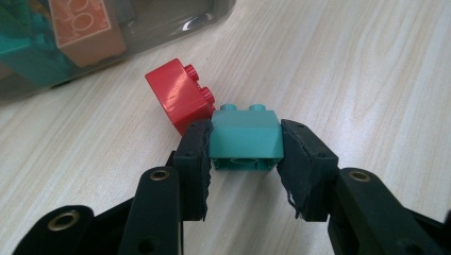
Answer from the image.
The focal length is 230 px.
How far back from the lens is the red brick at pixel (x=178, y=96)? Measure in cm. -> Approximately 10.5 centimeters.
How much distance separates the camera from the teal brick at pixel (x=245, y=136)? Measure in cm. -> Roughly 8.9 centimeters.
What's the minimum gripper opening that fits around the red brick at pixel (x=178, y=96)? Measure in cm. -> Somewhere near 1.9 centimeters.
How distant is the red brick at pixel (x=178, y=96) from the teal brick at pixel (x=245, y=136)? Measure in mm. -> It comes to 38 millimeters.
